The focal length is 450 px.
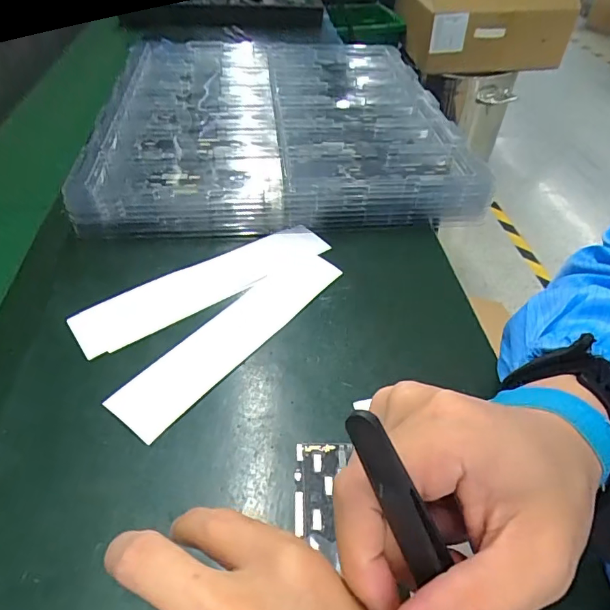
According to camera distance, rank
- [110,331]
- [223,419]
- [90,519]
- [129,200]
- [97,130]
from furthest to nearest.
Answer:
[97,130]
[129,200]
[110,331]
[223,419]
[90,519]

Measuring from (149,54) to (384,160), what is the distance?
460mm

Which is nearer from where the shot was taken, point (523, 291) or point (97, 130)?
point (97, 130)

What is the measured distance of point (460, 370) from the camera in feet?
1.114

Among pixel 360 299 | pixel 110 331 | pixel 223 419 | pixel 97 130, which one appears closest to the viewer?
pixel 223 419

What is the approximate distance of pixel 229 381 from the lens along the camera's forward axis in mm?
326

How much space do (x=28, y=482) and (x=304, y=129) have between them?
458 millimetres

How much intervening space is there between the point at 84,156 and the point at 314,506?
1.377 ft

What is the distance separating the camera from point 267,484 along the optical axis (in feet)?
0.895

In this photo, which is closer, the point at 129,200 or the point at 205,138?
the point at 129,200

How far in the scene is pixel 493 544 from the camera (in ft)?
0.446

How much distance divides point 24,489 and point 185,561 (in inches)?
7.13

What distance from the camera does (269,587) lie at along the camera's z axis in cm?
13.0

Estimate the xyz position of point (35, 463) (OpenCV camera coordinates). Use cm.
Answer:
(-16.6, 9.7, 27.7)

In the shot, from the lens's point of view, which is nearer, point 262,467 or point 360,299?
point 262,467

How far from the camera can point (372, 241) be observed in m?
0.445

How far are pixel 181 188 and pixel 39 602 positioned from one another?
343mm

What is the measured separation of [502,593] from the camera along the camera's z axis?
125mm

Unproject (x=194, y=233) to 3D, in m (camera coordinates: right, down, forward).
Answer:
(-0.109, -0.071, 0.445)

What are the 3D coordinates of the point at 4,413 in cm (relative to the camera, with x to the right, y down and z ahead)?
(-20.1, 7.3, 30.2)

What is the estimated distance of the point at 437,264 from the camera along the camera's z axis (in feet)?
1.429

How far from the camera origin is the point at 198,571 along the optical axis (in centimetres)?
13.7

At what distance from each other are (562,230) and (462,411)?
1.800 meters
